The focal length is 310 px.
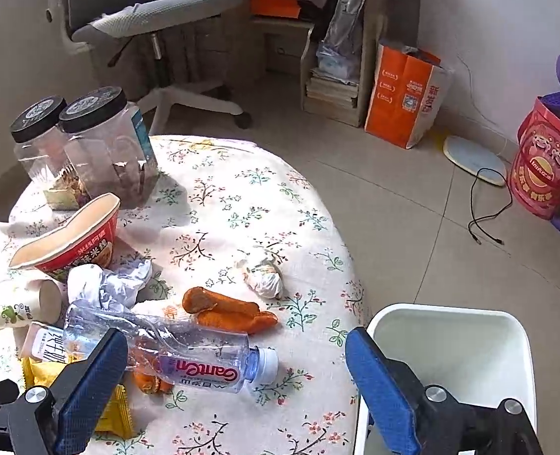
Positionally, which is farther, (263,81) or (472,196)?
(263,81)

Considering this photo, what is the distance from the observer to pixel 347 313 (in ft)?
0.968

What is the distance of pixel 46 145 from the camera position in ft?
1.010

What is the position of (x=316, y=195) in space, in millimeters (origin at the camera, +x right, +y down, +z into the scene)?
(54, -47, 444)

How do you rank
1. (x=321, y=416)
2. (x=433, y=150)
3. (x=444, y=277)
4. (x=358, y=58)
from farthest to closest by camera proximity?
(x=433, y=150) > (x=358, y=58) > (x=444, y=277) > (x=321, y=416)

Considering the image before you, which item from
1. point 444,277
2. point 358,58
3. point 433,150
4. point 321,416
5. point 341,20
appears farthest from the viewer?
point 433,150

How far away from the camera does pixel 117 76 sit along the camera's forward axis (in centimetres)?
102.3

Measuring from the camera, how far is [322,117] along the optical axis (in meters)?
1.108

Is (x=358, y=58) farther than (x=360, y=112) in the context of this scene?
No

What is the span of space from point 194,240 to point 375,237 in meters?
0.495

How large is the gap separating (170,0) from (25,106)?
0.678m

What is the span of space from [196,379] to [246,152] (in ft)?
1.175

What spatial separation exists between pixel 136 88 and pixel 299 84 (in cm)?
72.7

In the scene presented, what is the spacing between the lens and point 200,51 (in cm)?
116.3

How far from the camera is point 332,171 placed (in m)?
0.883

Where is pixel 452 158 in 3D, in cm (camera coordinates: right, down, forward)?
(61.4, -25.1, 93.9)

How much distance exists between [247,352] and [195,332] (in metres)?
0.044

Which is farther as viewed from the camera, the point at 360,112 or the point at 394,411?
the point at 360,112

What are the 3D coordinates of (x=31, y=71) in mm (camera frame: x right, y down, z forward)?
(-855, -598, 716)

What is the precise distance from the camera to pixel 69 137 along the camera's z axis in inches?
12.05

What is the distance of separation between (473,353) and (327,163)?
0.694 metres

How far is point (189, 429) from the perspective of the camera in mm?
214

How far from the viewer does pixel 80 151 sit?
0.319 m
